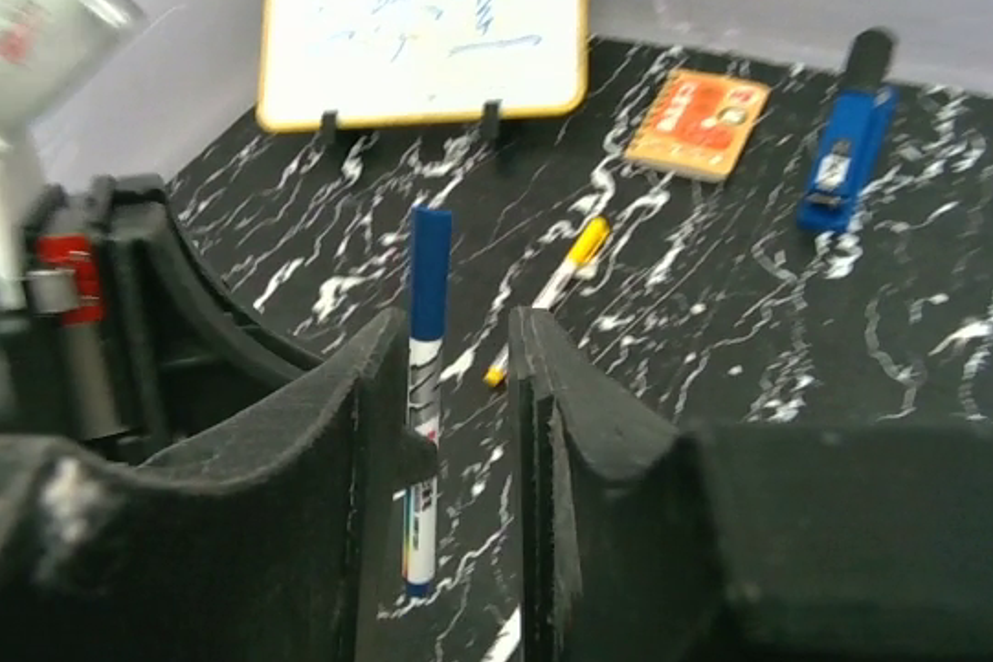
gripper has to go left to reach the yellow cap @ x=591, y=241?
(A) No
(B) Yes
(A)

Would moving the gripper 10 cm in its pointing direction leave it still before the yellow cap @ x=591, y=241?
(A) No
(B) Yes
(B)

